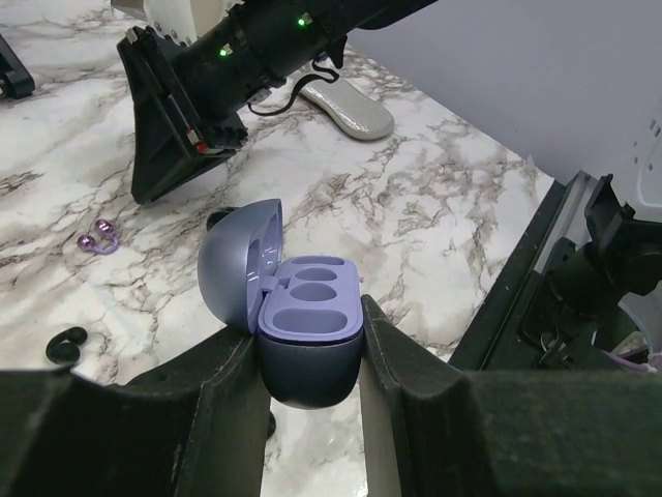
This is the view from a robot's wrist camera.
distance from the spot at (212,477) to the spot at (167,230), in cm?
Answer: 32.2 cm
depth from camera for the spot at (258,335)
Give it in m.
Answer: 0.099 m
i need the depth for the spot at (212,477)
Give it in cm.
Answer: 6.8 cm
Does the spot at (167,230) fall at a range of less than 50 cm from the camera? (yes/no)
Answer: yes
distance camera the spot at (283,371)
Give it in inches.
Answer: 3.8 in
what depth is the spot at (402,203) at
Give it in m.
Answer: 0.481 m
